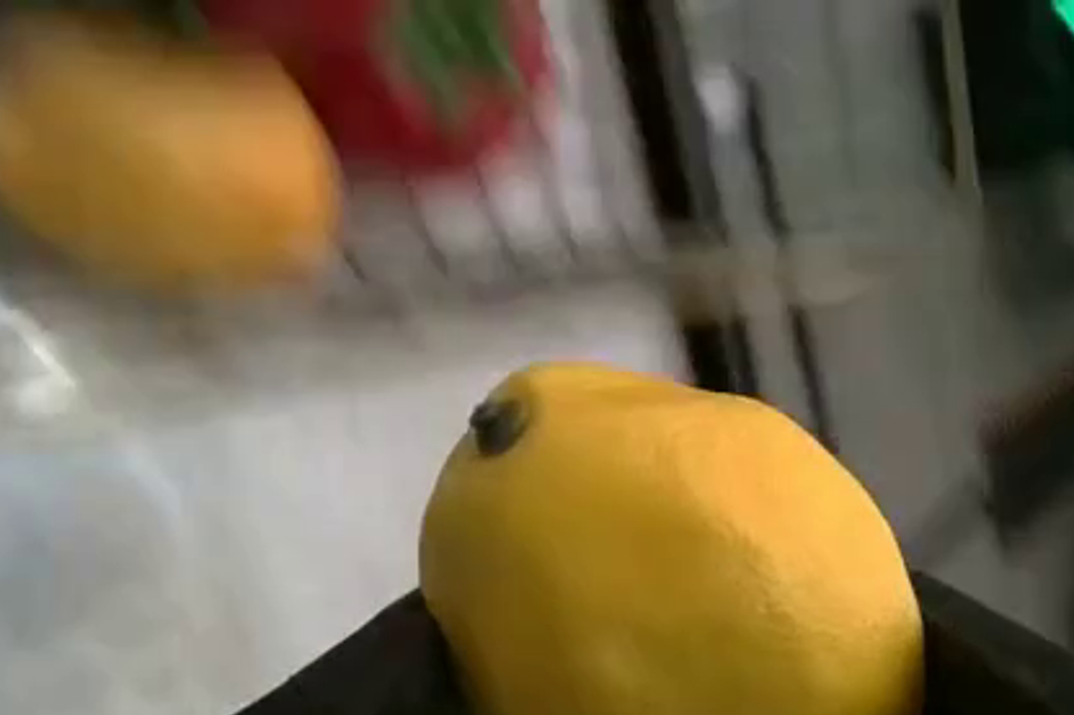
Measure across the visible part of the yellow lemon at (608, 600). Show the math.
Actual span: about 5.4 cm
Edges: (420, 556), (922, 675)
Apparent span = sqrt((922 - 420)^2 + (675 - 556)^2) = 516 px
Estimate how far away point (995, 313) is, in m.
2.594
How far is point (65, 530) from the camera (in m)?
0.205
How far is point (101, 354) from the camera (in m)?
0.211
